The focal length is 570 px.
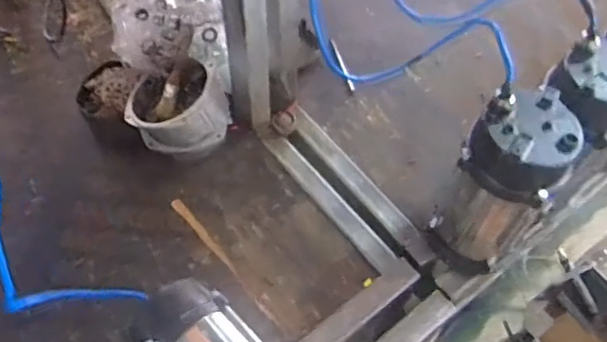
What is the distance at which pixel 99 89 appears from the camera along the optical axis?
889 millimetres

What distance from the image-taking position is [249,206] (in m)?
0.846

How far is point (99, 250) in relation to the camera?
2.723ft

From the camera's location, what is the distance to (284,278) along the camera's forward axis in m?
0.794

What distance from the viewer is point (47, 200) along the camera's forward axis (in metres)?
0.863

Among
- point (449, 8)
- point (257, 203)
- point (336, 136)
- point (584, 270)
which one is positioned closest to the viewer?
point (584, 270)

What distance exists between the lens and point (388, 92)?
97.6 centimetres

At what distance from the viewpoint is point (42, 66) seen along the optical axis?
3.287 ft

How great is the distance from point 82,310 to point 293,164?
36.7cm

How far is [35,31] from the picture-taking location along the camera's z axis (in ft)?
3.445

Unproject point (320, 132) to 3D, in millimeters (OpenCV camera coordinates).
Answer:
(27, -63, 943)

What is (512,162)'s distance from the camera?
0.628 m

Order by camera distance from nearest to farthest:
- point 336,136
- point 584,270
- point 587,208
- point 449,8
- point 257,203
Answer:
point 584,270 < point 257,203 < point 336,136 < point 449,8 < point 587,208

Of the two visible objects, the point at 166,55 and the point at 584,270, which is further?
the point at 166,55

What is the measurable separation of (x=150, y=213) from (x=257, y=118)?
0.723 ft

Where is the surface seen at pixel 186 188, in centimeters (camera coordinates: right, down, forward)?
(-18.4, 2.8, 90.0)

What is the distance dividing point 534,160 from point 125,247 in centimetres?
57.2

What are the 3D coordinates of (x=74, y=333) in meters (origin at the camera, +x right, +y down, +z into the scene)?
(-0.304, 0.215, 0.759)

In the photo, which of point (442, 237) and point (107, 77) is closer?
point (442, 237)

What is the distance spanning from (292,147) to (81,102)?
1.111 ft

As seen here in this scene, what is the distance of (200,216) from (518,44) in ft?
2.293

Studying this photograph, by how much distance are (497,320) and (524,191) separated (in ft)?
3.212

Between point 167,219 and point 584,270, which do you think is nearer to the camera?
point 584,270
